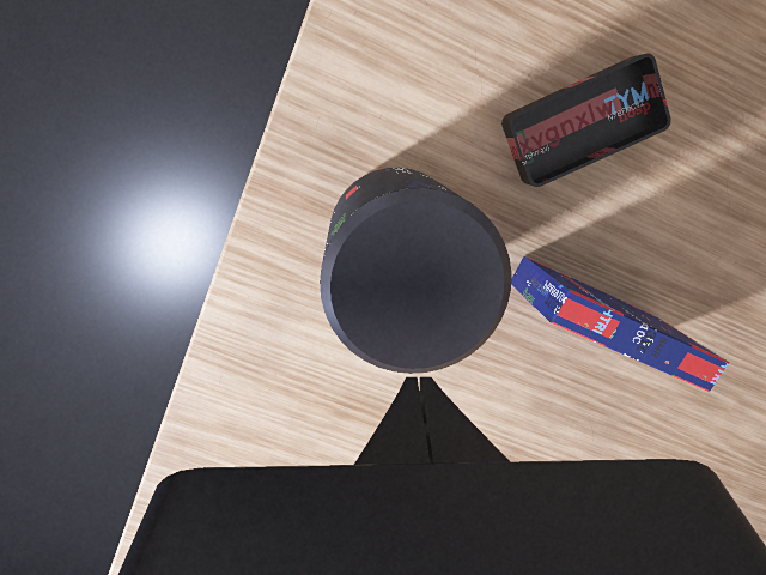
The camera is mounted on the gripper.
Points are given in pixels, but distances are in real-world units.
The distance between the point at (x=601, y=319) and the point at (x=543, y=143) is 104 millimeters.
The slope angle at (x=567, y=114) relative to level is 0°.
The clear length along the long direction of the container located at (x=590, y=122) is 77 millimeters.
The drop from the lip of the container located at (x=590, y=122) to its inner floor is 13 millimeters.
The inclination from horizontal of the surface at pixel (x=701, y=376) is 0°.
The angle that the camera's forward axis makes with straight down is 17°.
